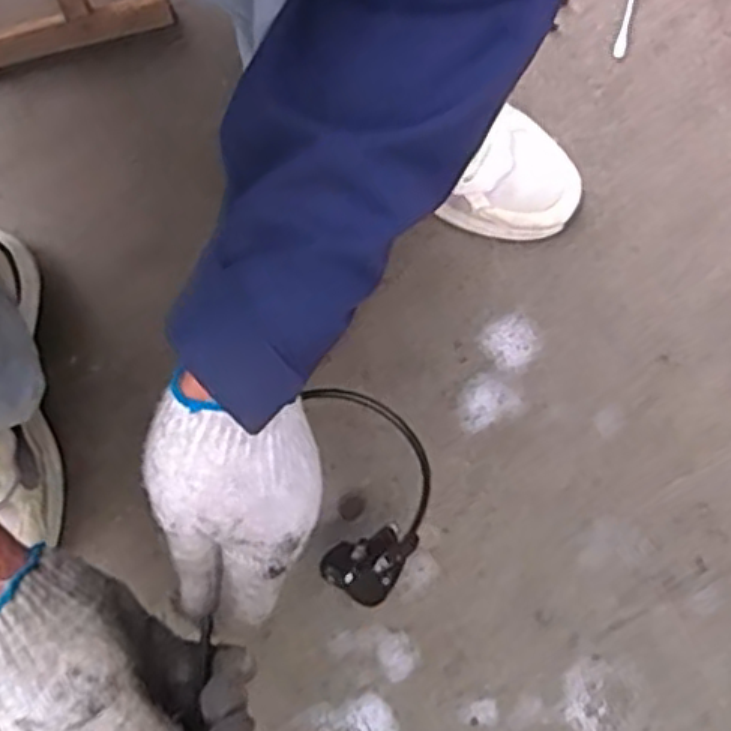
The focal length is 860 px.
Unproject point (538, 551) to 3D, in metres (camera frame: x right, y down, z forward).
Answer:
(0.129, 0.137, 0.652)

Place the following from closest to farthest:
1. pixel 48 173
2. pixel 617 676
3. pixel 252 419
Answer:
pixel 252 419 < pixel 617 676 < pixel 48 173

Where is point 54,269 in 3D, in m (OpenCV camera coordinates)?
(-0.252, -0.080, 0.706)

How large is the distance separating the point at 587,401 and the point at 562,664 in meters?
0.194

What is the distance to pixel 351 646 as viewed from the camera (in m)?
0.656

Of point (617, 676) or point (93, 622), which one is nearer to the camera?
point (93, 622)

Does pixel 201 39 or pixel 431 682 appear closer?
pixel 431 682

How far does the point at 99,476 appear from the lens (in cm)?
68.8

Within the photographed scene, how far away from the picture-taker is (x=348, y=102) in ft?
1.142

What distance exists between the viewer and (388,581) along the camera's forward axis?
57.9 cm

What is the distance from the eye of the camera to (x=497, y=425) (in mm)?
676

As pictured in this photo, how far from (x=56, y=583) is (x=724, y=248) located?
549 millimetres

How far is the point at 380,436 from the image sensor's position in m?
0.671

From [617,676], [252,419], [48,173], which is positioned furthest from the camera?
[48,173]

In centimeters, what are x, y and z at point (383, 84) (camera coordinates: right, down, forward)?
(0.8, -11.6, 34.7)

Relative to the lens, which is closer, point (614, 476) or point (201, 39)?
point (614, 476)

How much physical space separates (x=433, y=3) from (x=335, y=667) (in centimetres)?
49.3

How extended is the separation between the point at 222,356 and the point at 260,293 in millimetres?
34

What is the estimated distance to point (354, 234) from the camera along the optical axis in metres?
0.377

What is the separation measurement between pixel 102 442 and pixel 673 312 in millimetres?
465

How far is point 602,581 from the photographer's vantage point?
25.54 inches

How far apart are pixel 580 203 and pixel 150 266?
35.7 cm

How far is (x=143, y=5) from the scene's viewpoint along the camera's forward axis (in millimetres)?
731
